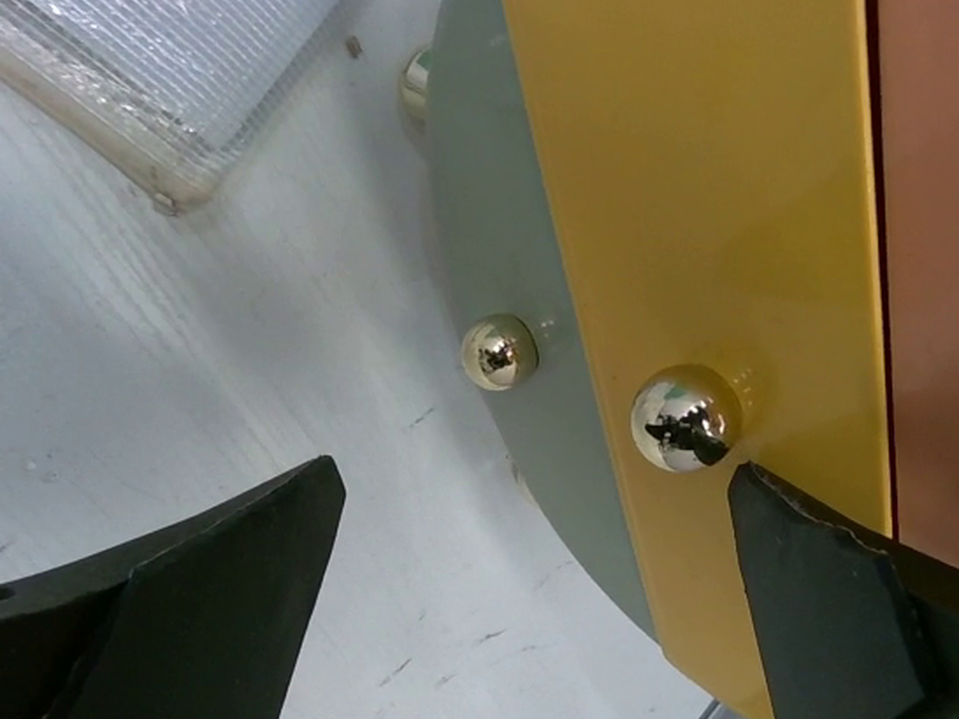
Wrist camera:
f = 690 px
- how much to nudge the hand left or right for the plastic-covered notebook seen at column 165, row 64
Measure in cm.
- Left by 10.3 centimetres
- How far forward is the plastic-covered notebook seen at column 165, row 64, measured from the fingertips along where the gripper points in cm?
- Roughly 10.6 centimetres
